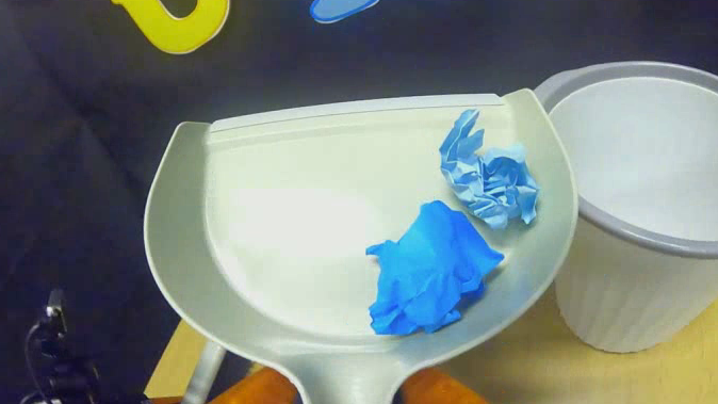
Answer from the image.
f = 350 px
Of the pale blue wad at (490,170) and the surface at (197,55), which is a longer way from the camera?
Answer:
surface at (197,55)
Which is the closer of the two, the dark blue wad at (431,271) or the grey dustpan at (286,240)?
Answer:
dark blue wad
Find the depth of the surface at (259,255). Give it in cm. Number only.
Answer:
16.5
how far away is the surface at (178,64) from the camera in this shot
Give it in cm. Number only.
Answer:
48.7
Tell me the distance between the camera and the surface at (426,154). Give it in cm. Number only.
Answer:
17.4
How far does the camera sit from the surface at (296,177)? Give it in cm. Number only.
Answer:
17.8
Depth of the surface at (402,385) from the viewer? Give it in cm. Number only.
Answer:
10.5
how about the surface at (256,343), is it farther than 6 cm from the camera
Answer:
yes
